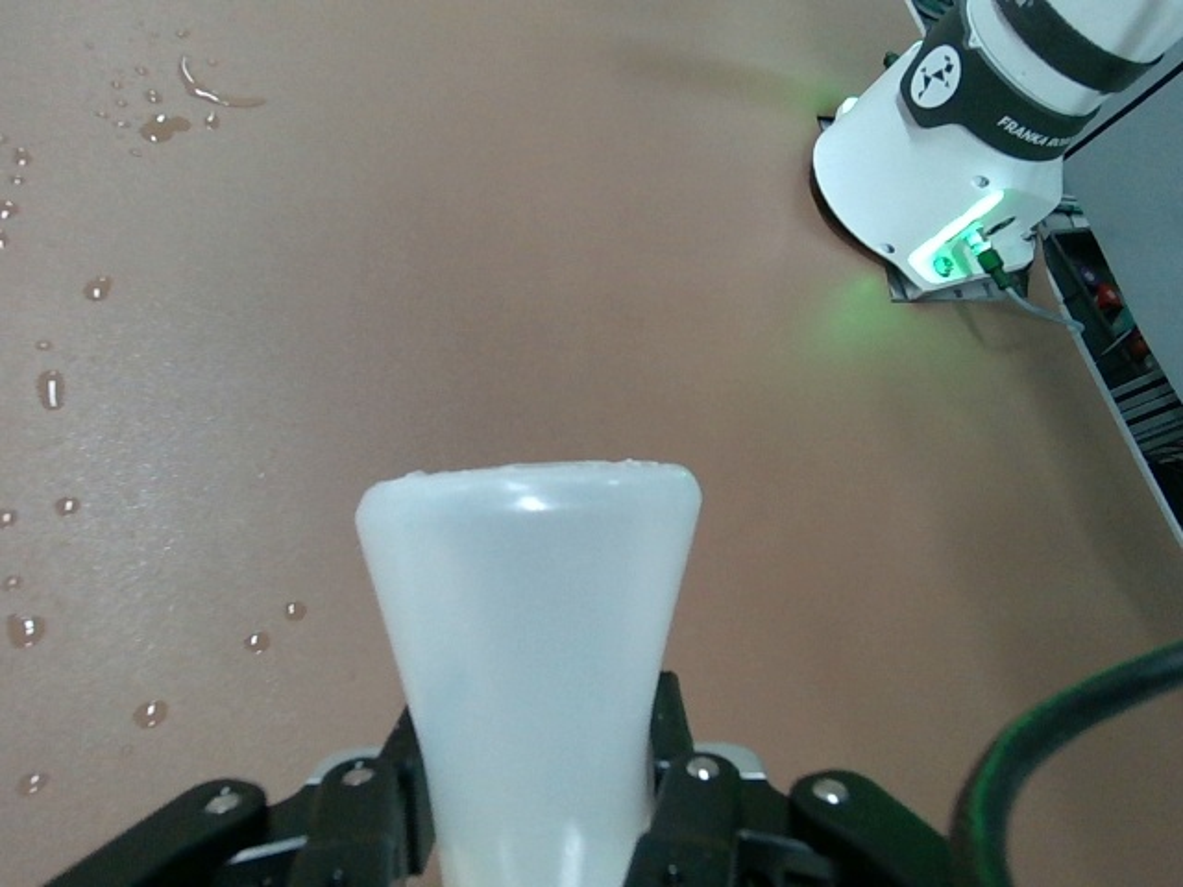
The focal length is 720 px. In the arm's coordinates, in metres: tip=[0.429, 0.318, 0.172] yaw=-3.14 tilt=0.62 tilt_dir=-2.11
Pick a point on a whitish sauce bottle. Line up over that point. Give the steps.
Whitish sauce bottle: pixel (529, 649)
Where the gripper would land: (548, 706)
Offset right in the image ≈ -0.016 m
Offset up in the image ≈ 0.007 m
Image right, in the arm's axes = (cos(yaw), sin(yaw)) = (cos(-3.14), sin(-3.14)) = (-1.000, -0.002)
Image up, in the arm's axes = (-sin(yaw), cos(yaw)) = (0.002, -1.000)
Move = offset right × image right + offset up × image up = -0.016 × (-1.000, -0.002) + 0.007 × (0.002, -1.000) = (0.016, -0.007) m
Target = tip + move = (0.429, 0.318) + (0.016, -0.007) = (0.445, 0.311) m
Distance to move = √(0.016² + (-0.007)²) = 0.017 m
Lined up already (within 0.02 m)? 0.017 < 0.02, so yes
